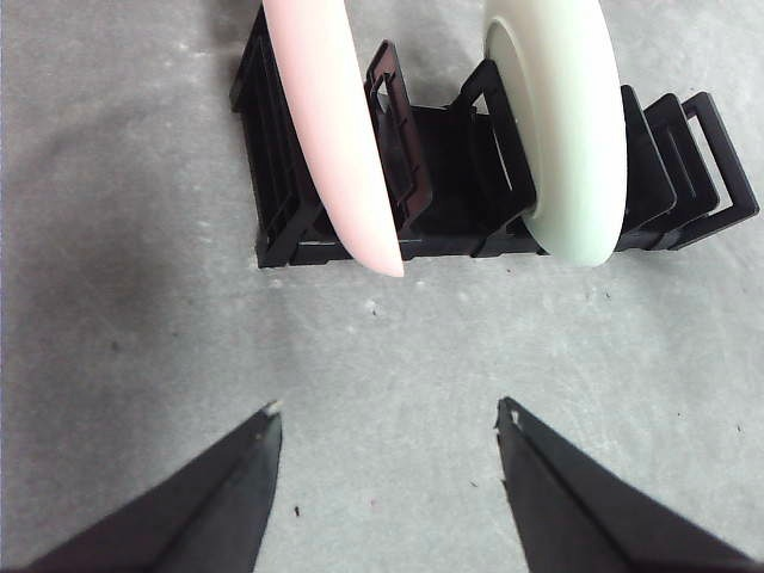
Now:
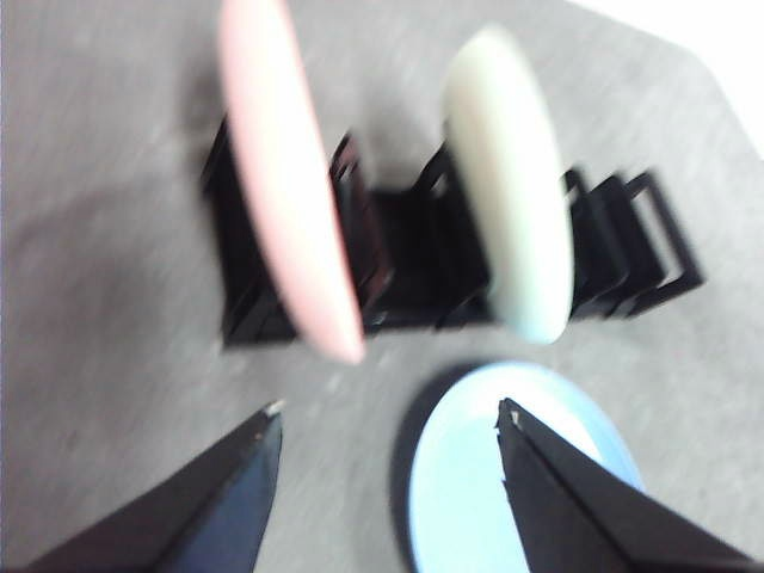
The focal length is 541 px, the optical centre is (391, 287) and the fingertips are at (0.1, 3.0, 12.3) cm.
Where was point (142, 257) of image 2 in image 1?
[175, 171]
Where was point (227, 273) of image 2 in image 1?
[261, 190]
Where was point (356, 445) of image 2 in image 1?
[393, 365]
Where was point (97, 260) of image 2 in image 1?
[130, 173]
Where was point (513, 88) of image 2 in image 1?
out of view
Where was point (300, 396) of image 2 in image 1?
[337, 313]
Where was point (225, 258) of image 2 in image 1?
[258, 173]
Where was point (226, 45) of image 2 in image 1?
out of view
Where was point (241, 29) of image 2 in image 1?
out of view
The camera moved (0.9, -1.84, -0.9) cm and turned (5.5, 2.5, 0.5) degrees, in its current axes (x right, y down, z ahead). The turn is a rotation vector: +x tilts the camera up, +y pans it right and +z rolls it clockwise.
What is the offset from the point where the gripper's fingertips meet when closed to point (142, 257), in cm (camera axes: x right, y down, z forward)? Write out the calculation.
Same point in image 1: (175, 171)
Lens distortion: small
Without the rotation = (175, 171) rotated by (-5.5, -2.5, -0.5) degrees = (150, 225)
Parallax in y = 225 - 257 = -32 px
Pixels from centre = 225 - 287 = -62 px
Depth = (focal length * move down - pixels from centre * move ahead) / parallax = (541 * (-1.84) - (-62) * (-0.9)) / (-32) = (-995.44 - 55.8) / (-32) = -1051.24 / (-32) = 32.9 cm
Right of the camera = (x - centre x) * depth / focal length = (142 - 391) * 32.9 / 541 = -15.1 cm
Down from the camera = (y - centre y) * depth / focal length = (257 - 287) * 32.9 / 541 = -1.8 cm
From the fingertips = (right, down, depth) - fingertips = (-15.1, -1.8, 32.9) - (0.1, 3.0, 12.3) = (-15.2, -4.8, 20.6) cm
Would the fingertips close on that exact spot? no
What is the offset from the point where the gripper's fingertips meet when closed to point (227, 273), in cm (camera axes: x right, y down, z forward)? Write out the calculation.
Same point in image 1: (261, 190)
Lens distortion: small
Without the rotation = (261, 190) rotated by (-5.5, -2.5, -0.5) degrees = (237, 243)
Parallax in y = 243 - 273 = -30 px
Pixels from centre = 243 - 287 = -44 px
Depth = (focal length * move down - pixels from centre * move ahead) / parallax = (541 * (-1.84) - (-44) * (-0.9)) / (-30) = (-995.44 - 39.6) / (-30) = -1035.04 / (-30) = 34.5 cm
Right of the camera = (x - centre x) * depth / focal length = (227 - 391) * 34.5 / 541 = -10.5 cm
Down from the camera = (y - centre y) * depth / focal length = (273 - 287) * 34.5 / 541 = -0.9 cm
From the fingertips = (right, down, depth) - fingertips = (-10.5, -0.9, 34.5) - (0.1, 3.0, 12.3) = (-10.6, -3.9, 22.2) cm
Would the fingertips close on that exact spot? no
